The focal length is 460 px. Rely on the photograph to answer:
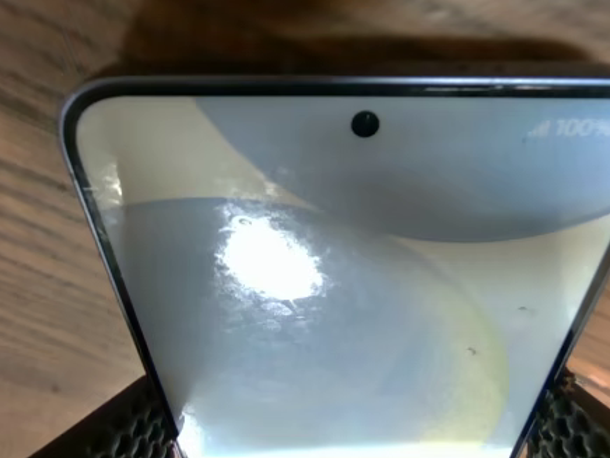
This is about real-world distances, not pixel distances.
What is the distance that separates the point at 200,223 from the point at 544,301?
5.4 cm

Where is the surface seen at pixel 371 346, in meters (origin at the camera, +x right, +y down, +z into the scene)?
(0.011, 0.020, 0.077)

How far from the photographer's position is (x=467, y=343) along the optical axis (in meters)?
0.08

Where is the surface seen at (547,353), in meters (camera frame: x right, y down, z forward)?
(0.042, 0.022, 0.076)

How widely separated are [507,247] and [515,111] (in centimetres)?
2.0

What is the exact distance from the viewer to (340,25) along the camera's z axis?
0.200 ft

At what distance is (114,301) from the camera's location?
0.10 m

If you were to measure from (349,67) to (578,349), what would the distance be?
3.30 inches

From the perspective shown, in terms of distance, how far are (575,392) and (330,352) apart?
0.156 ft

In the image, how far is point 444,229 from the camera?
0.207ft

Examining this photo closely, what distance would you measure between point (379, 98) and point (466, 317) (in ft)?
0.13

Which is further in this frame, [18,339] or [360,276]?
[18,339]

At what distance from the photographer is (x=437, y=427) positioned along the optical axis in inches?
3.48

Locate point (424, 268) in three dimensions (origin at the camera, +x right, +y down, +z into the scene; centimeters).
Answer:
(1.8, 0.6, 6.7)

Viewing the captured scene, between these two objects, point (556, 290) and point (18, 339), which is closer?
point (556, 290)

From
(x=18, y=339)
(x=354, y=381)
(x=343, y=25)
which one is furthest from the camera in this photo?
(x=18, y=339)

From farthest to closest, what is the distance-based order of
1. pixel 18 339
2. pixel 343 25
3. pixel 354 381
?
pixel 18 339 → pixel 354 381 → pixel 343 25

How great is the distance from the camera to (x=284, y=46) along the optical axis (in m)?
0.06

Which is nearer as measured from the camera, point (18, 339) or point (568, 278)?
point (568, 278)

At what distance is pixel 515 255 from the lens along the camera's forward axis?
0.214 feet

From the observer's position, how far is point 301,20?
6.1 centimetres

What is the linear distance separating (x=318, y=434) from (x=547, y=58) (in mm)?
78

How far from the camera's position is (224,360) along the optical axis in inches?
3.15
